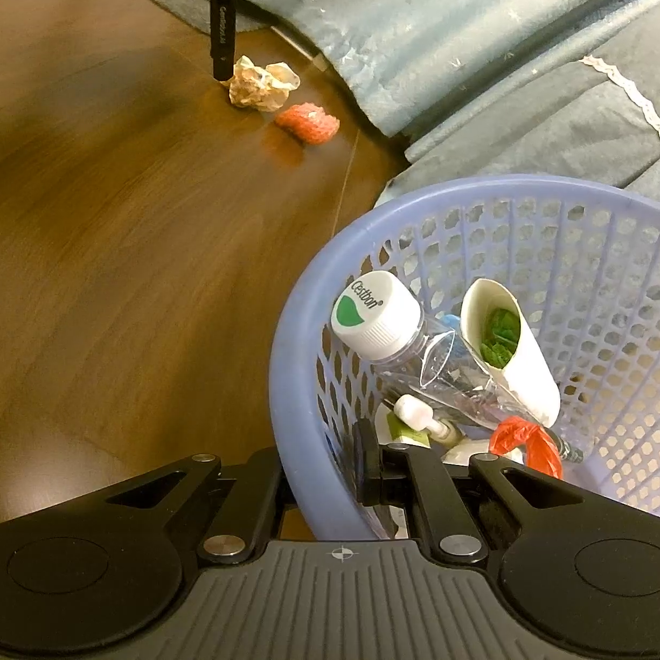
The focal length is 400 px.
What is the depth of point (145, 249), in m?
0.20
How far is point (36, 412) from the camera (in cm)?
12.7
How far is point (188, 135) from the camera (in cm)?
27.8
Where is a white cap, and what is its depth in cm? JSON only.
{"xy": [376, 315], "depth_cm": 12.3}
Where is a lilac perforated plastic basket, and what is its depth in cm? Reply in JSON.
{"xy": [652, 320], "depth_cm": 17.0}
